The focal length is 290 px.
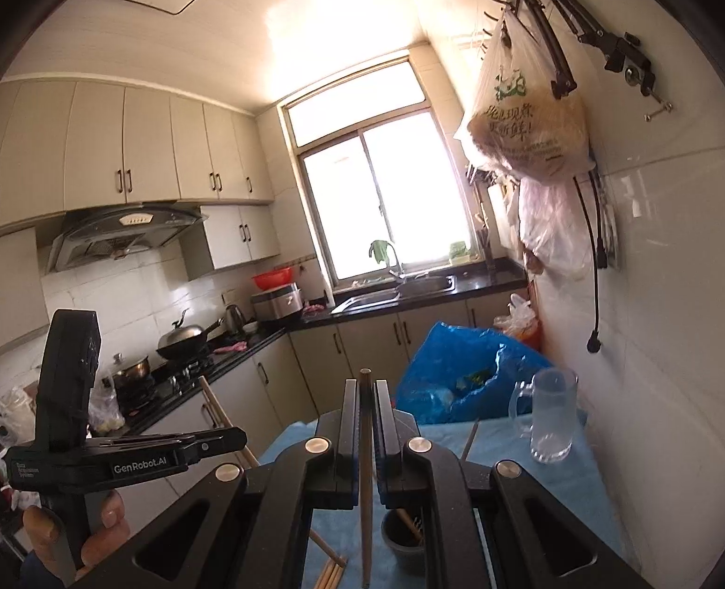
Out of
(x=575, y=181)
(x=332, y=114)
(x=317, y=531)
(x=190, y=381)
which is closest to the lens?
(x=317, y=531)

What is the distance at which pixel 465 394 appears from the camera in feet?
2.60

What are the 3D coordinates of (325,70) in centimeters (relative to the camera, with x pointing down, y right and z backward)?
(-177.3, -28.3, -174.2)

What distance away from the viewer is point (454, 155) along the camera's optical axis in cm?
172.4

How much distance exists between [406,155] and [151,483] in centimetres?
238.0

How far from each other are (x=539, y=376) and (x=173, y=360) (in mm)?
1541

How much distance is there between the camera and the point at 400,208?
2.01 meters

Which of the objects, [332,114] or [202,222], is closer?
[202,222]

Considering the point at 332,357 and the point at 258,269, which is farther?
the point at 258,269

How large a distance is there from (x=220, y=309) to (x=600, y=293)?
2.13 m

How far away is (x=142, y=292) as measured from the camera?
1.34 metres

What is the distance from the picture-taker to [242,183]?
72.20 inches

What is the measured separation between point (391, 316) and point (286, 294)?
0.67 m

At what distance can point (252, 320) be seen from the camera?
206.7 cm

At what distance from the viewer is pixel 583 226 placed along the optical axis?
1.491 feet

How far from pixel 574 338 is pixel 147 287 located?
204.5 centimetres

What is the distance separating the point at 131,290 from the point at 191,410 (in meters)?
0.85

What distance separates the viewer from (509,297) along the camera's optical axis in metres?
1.30

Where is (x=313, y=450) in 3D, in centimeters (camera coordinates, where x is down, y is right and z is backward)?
(4.4, -1.4, -7.3)

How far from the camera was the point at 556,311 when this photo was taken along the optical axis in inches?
32.79

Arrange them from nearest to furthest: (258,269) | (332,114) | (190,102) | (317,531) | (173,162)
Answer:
(317,531) → (173,162) → (190,102) → (332,114) → (258,269)

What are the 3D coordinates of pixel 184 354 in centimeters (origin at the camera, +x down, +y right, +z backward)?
(29.3, -91.2, -124.3)

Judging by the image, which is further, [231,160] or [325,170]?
[325,170]
